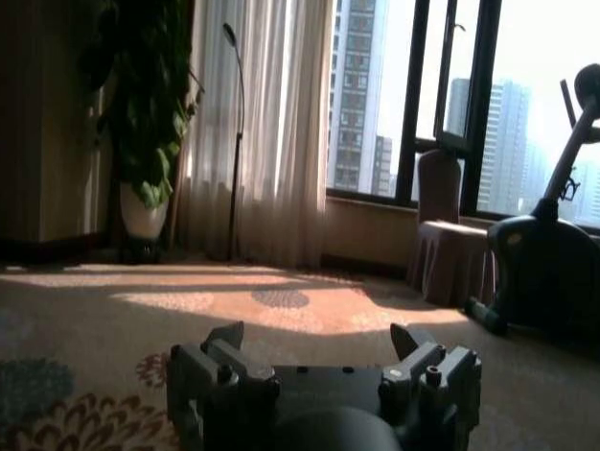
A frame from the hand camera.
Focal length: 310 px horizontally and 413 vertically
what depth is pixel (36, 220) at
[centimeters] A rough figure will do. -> About 190 centimeters.
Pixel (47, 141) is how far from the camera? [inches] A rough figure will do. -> About 75 inches.
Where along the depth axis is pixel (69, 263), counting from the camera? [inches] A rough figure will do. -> About 77 inches.
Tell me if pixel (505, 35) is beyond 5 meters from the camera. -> No.
